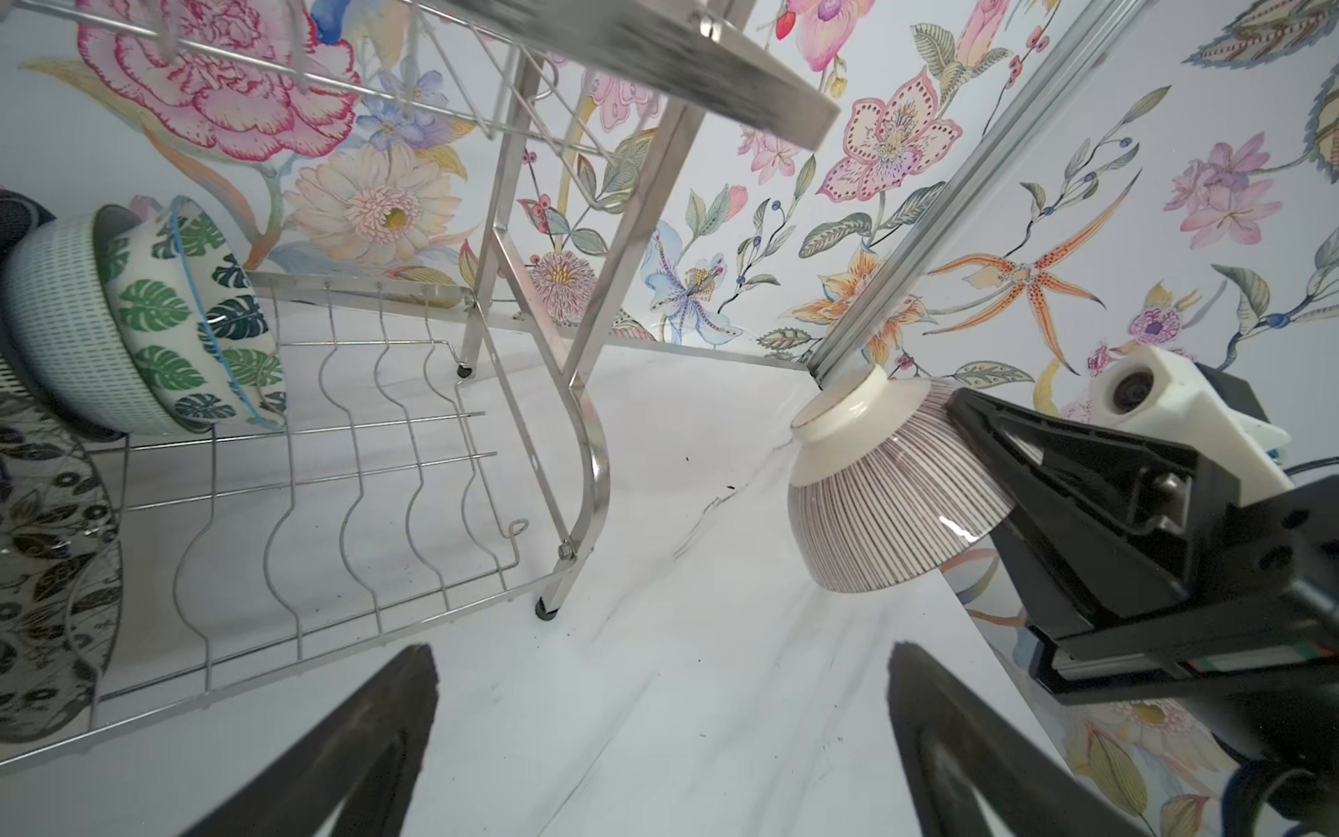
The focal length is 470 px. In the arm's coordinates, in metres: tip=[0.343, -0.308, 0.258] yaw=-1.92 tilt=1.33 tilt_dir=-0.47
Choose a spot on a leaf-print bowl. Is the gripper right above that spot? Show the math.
Leaf-print bowl: pixel (196, 319)
Going straight down, the gripper lands: below the picture
Gap right in the picture ≈ -0.185 m
Gap up in the picture ≈ 0.154 m
Picture right, in the arm's axes = (cos(yaw), sin(yaw)) = (cos(-1.92), sin(-1.92)) = (-0.342, -0.940)
Picture up, in the arm's axes = (-sin(yaw), cos(yaw)) = (0.940, -0.342)
Move = gap right × picture right + gap up × picture up = -0.185 × (-0.342, -0.940) + 0.154 × (0.940, -0.342) = (0.208, 0.121) m
Goal = tip + move = (0.343, -0.308) + (0.208, 0.121) = (0.551, -0.187) m
Length of the move = √(0.208² + 0.121²) = 0.241 m
Lined up (within 0.02 m)? 0.241 ≥ 0.02, so no
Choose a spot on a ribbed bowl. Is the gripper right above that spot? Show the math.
Ribbed bowl: pixel (884, 499)
Going straight down, the gripper lands: below the picture
Gap right in the picture ≈ 0.098 m
Gap up in the picture ≈ 0.075 m
Picture right, in the arm's axes = (cos(yaw), sin(yaw)) = (cos(-1.92), sin(-1.92)) = (-0.342, -0.940)
Picture up, in the arm's axes = (-sin(yaw), cos(yaw)) = (0.940, -0.342)
Move = gap right × picture right + gap up × picture up = 0.098 × (-0.342, -0.940) + 0.075 × (0.940, -0.342) = (0.037, -0.118) m
Goal = tip + move = (0.343, -0.308) + (0.037, -0.118) = (0.380, -0.426) m
Length of the move = √(0.037² + (-0.118)²) = 0.124 m
Lined up (within 0.02 m)? 0.124 ≥ 0.02, so no
